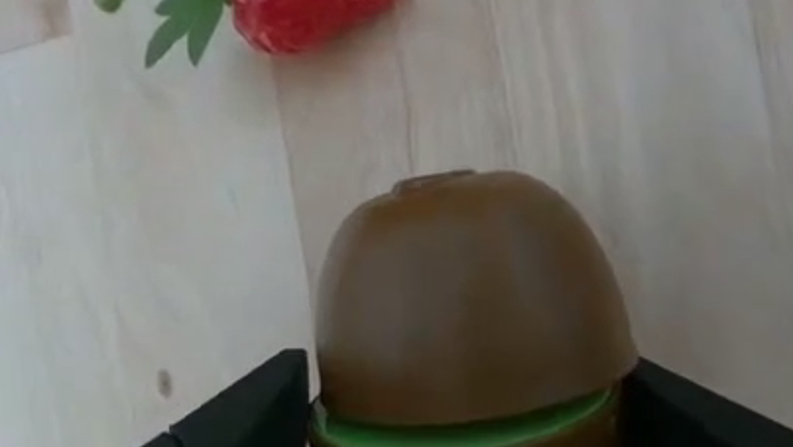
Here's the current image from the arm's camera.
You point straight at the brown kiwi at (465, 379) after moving 3 millimeters to the left and 14 millimeters up.
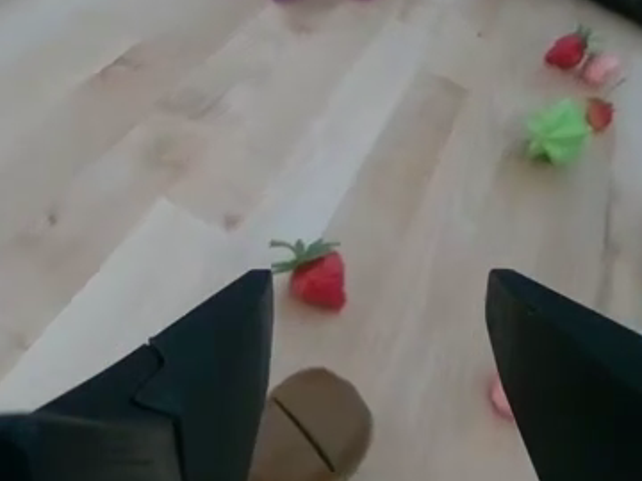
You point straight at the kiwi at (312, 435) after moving 19 millimeters to the left and 119 millimeters down.
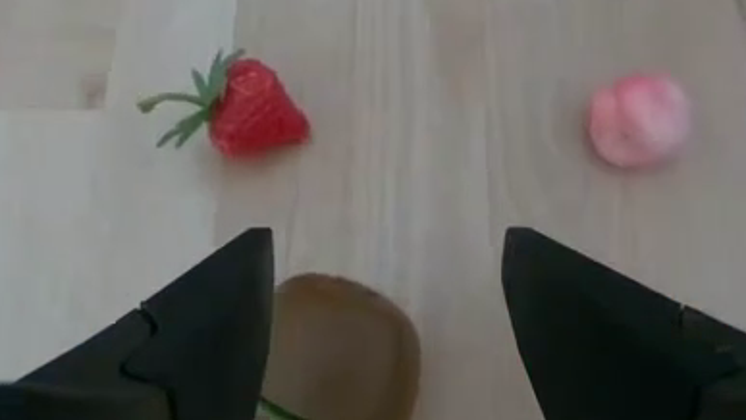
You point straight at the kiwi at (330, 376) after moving 12 millimeters to the left and 50 millimeters down.
